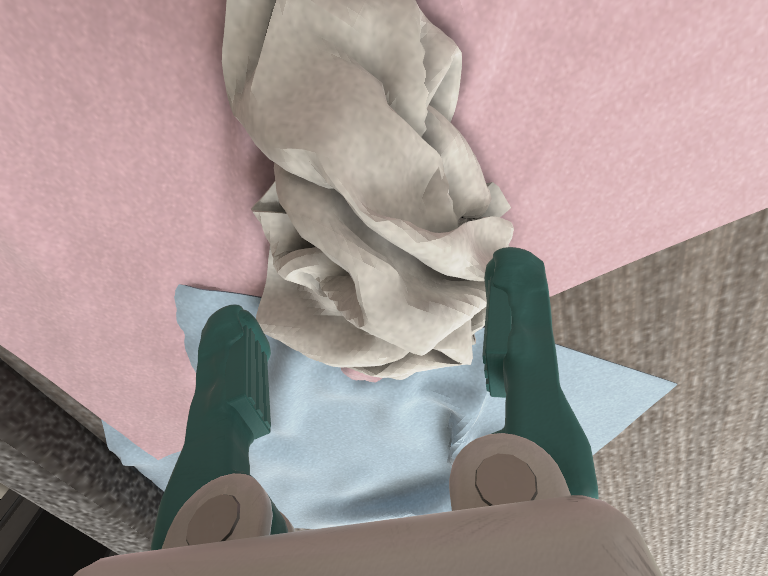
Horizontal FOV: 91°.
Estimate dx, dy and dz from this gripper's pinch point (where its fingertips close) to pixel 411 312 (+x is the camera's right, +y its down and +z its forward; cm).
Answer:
(1.4, 0.4, 1.1)

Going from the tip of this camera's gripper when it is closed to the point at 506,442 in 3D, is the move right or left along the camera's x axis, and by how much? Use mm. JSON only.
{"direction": "right", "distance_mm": 25}

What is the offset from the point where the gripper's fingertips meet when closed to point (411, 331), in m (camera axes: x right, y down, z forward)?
(0.014, 0.011, 0.015)

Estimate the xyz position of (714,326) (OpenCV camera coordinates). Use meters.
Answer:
(0.214, 0.025, 0.245)

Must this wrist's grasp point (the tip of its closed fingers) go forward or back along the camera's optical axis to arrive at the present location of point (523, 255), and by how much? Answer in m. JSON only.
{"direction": "back", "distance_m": 0.019}

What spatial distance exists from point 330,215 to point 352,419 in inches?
7.66

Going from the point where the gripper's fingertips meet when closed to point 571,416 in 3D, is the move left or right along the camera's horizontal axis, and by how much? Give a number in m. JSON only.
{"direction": "right", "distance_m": 0.038}

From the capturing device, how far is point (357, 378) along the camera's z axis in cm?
24.9

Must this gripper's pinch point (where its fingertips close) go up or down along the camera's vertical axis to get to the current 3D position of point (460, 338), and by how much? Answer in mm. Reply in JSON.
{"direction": "down", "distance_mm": 19}

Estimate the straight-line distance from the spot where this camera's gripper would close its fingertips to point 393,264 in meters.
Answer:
0.02

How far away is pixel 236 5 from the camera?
129 millimetres

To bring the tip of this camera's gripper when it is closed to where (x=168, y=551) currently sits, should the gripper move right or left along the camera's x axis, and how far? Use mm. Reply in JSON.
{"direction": "left", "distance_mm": 24}

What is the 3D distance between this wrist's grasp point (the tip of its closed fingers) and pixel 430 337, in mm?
32

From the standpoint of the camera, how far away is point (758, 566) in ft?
1.52

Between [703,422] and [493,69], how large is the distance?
0.32 metres

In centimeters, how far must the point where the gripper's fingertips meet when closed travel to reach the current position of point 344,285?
3.9

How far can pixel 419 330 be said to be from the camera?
0.14 m

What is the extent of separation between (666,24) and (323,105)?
0.14m

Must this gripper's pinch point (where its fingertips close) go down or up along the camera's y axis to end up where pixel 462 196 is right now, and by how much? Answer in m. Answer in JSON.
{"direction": "up", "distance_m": 0.045}

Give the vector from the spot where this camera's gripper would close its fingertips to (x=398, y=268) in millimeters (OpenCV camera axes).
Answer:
(10, -12, 18)
